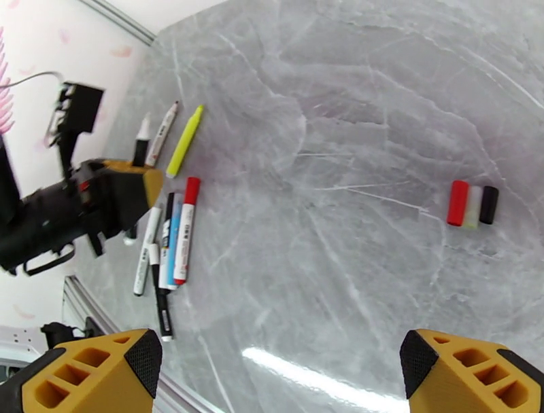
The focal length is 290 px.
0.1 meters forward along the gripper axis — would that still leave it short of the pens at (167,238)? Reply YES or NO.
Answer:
YES
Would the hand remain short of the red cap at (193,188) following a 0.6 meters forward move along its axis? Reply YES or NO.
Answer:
NO
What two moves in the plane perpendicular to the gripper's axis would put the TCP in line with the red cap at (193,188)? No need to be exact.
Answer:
left by 0.12 meters, down by 0.06 meters
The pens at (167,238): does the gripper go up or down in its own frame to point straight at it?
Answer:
down
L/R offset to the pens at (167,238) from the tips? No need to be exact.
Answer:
left by 0.16 meters
